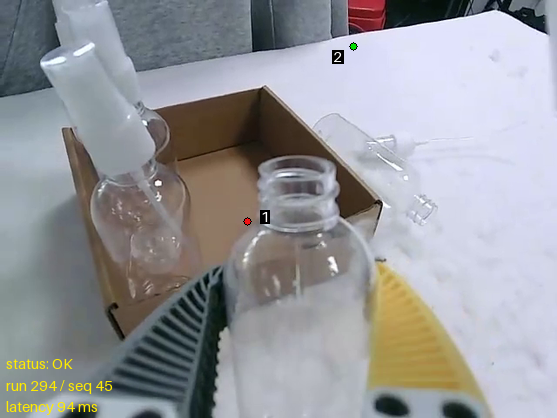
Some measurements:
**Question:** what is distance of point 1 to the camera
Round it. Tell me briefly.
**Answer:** From the lens, point 1 is about 13 inches away.

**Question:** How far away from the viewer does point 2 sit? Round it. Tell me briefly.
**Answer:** From the viewpoint of this photo, point 2 is 24 inches away.

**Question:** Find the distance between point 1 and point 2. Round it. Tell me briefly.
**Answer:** The segment joining point 1 and point 2 has a length of 16 inches.

